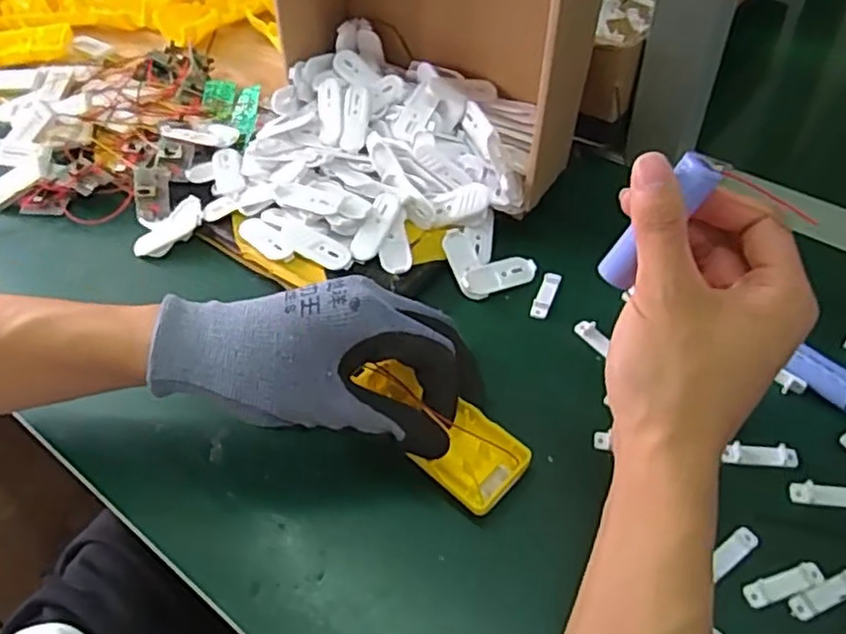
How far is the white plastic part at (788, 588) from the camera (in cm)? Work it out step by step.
Endpoints: (745, 599), (820, 570)
Actual size ~ 3.6 cm
Apparent size = sqrt((820 - 745)**2 + (599 - 570)**2) = 80 px
Focal length ~ 680 px
Distance from the camera = focal length * actual size / apparent size = 680 * 3.6 / 80 = 30.6 cm
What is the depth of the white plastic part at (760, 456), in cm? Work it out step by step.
Endpoints: (723, 453), (797, 456)
Actual size ~ 3.8 cm
Apparent size = sqrt((797 - 723)**2 + (456 - 453)**2) = 74 px
Distance from the camera = focal length * actual size / apparent size = 680 * 3.8 / 74 = 34.9 cm
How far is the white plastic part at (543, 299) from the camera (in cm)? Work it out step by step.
Endpoints: (554, 273), (536, 319)
Actual size ~ 3.1 cm
Apparent size = sqrt((554 - 536)**2 + (319 - 273)**2) = 49 px
Distance from the camera = focal length * actual size / apparent size = 680 * 3.1 / 49 = 43.0 cm
